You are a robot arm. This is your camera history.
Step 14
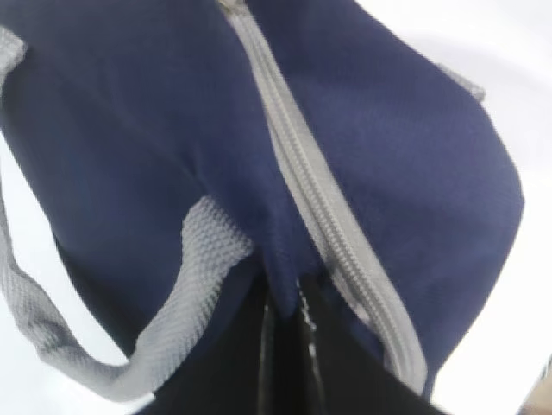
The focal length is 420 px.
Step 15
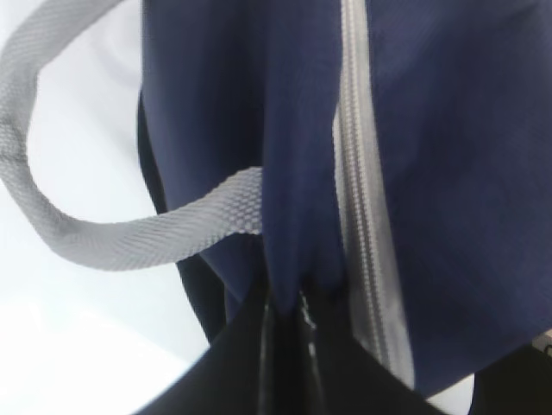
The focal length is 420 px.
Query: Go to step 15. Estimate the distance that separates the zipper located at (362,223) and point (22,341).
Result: ~29.3cm
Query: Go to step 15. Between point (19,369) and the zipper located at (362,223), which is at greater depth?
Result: The more distant is point (19,369).
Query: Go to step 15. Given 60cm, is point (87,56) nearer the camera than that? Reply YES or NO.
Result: YES
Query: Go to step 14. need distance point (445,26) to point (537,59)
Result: Roughly 9.8cm.
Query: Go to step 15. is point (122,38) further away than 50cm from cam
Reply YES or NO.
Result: NO
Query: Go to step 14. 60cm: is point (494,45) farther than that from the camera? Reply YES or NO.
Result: NO
